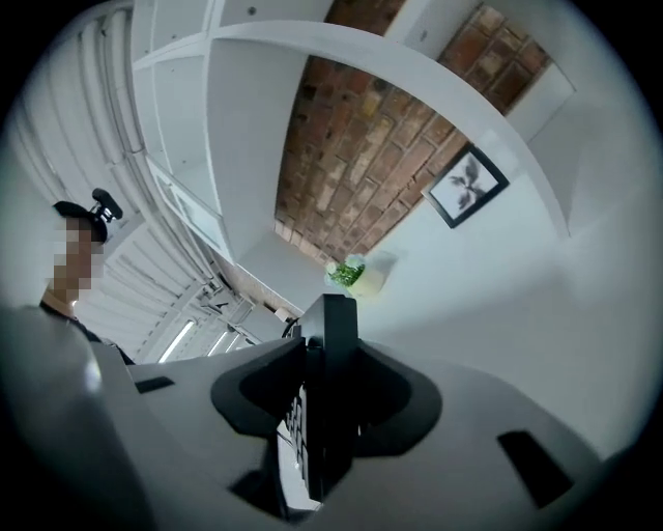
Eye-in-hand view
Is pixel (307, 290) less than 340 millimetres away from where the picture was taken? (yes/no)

No.

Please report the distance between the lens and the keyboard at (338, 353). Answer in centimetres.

9.0

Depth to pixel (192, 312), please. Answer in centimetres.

304.0

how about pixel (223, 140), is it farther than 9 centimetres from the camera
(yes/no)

Yes.

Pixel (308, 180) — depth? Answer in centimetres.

54.4

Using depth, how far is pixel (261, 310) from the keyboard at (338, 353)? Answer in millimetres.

2819

